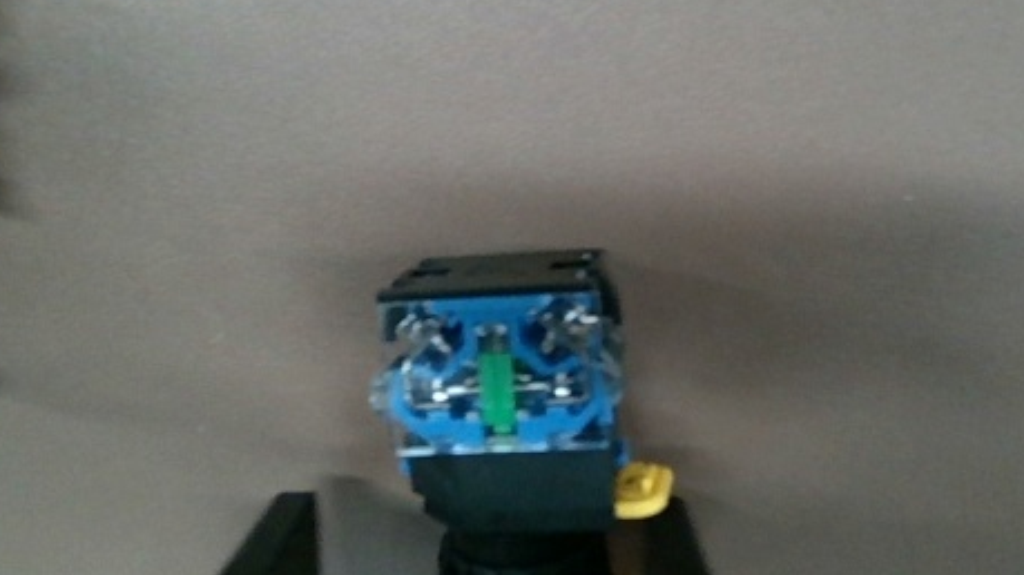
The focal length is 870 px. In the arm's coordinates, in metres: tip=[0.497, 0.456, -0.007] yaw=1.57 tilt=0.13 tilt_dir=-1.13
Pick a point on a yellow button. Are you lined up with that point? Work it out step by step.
Yellow button: pixel (498, 397)
Going straight down, the gripper lands at: (486, 538)
Offset right in the picture ≈ 0.008 m
Offset up in the picture ≈ 0.042 m
Picture right, in the arm's axes = (cos(yaw), sin(yaw)) = (cos(1.57), sin(1.57)) = (0.001, 1.000)
Picture up, in the arm's axes = (-sin(yaw), cos(yaw)) = (-1.000, 0.001)
Move = offset right * picture right + offset up * picture up = 0.008 * (0.001, 1.000) + 0.042 * (-1.000, 0.001) = (-0.042, 0.008) m
Goal = tip + move = (0.497, 0.456) + (-0.042, 0.008) = (0.455, 0.464) m
Length of the move = sqrt((-0.042)^2 + 0.008^2) = 0.043 m
Lined up (within 0.02 m)? 0.043 >= 0.02, so no
